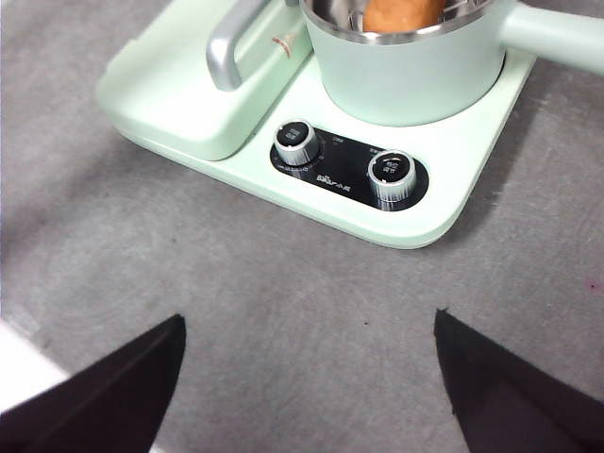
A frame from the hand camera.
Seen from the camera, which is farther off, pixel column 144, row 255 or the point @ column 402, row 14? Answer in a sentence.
Pixel column 144, row 255, it's more distant.
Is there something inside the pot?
Yes, there is.
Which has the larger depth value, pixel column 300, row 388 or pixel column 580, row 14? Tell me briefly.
Farther: pixel column 580, row 14
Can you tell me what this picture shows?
A pale green electric cooker with two control knobs sits on a grey surface, with a pot holding an orange-brown item on one side and a flat tray-like section with a handle on the other, while two dark gripper fingers show at the bottom.
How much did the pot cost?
I can't tell the pot's price from this photo.
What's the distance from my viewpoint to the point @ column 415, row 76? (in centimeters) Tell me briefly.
About 29.6 centimeters from the camera.
